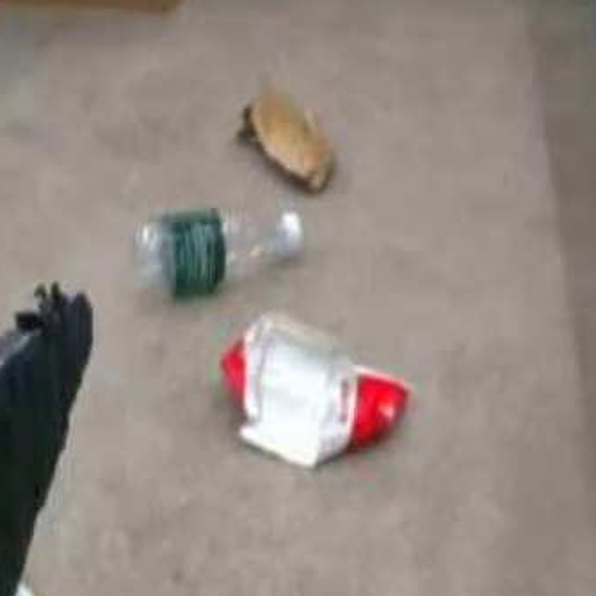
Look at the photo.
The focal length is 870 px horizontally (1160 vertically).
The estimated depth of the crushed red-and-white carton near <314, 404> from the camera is 0.72 meters.
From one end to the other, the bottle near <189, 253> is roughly 0.17 meters.
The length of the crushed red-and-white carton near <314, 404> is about 0.14 meters.
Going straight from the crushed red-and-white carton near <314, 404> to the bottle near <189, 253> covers 0.22 meters.
